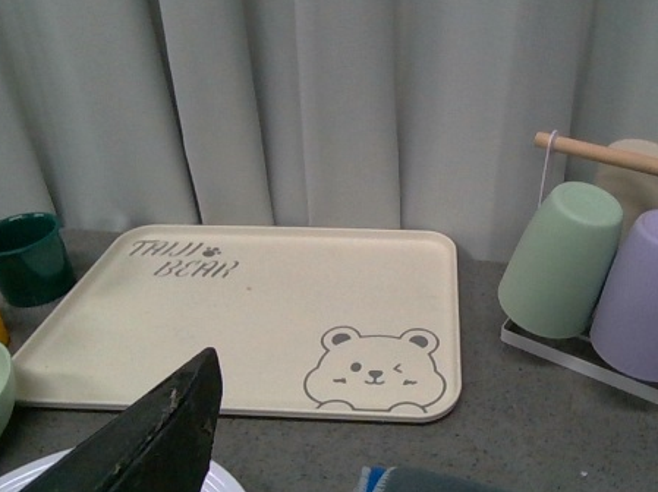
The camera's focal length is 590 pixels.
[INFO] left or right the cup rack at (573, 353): right
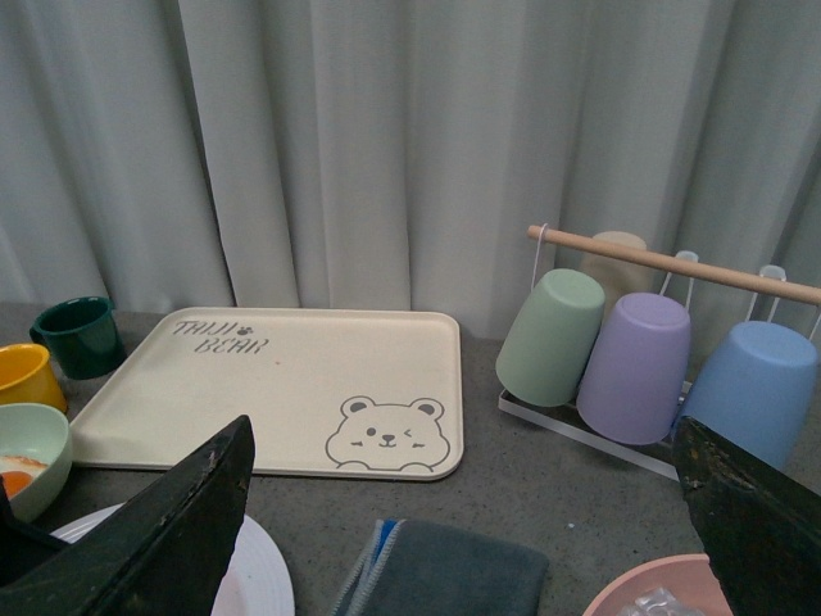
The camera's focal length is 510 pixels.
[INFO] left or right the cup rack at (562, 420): right
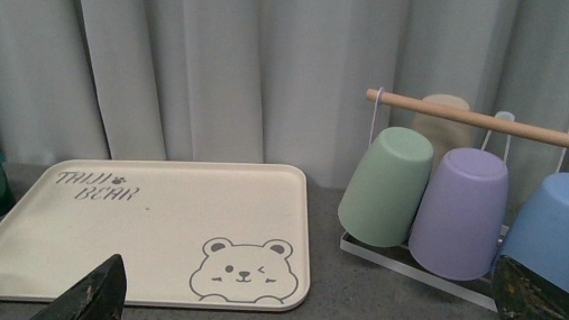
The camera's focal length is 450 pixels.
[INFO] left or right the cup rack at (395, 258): right
